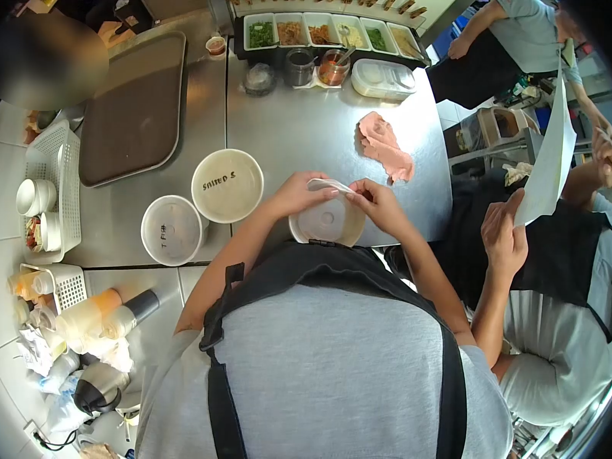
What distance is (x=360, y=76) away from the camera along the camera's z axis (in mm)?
458

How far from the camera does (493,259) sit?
250mm

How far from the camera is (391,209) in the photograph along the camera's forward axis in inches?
14.18

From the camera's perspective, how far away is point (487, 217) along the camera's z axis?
269 millimetres

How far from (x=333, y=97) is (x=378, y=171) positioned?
0.760ft

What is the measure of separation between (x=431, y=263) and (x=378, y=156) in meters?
0.28

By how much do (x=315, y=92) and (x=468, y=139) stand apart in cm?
108.1

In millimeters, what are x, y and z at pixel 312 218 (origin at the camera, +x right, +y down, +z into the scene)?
(12, -20, 420)

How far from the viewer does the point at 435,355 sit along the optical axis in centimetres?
15.7

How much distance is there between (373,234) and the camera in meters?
0.51

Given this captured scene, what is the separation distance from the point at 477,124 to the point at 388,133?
101.0cm

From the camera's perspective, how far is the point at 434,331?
6.85 inches

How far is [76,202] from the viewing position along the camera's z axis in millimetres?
418

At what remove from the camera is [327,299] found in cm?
20.8

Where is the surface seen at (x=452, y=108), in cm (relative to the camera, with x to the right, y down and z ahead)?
(121.0, -98.6, 145.9)

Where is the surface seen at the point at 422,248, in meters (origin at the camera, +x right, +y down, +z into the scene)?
(0.185, 0.029, 0.341)

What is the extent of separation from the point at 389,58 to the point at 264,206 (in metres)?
0.47

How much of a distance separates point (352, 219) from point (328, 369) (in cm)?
30.1
